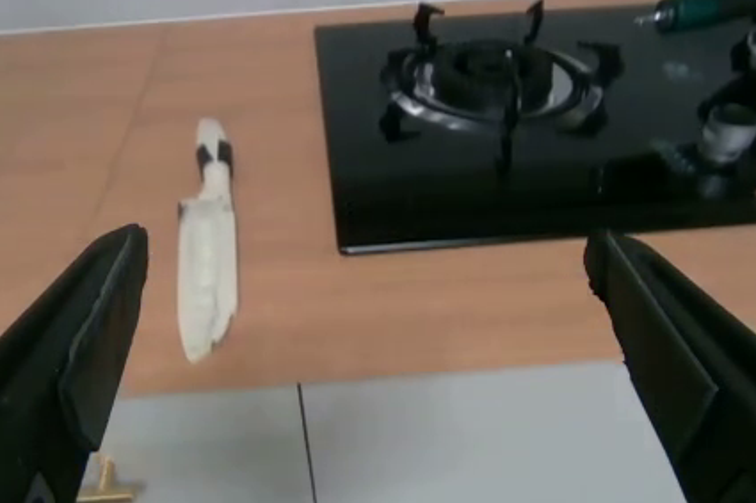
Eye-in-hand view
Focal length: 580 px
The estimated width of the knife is 0.042m.
